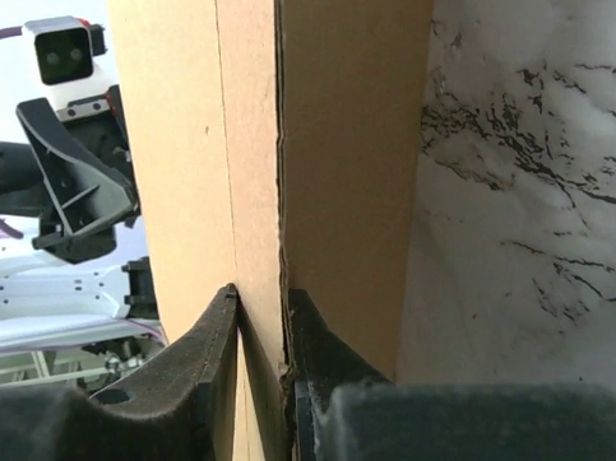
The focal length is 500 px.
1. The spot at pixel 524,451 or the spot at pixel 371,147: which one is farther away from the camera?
the spot at pixel 371,147
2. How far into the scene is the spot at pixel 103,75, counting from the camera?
around 0.393 meters
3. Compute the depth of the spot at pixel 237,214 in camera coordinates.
around 0.126 meters
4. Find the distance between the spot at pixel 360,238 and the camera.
around 0.149 meters
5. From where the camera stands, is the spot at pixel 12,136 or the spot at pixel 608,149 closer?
the spot at pixel 608,149
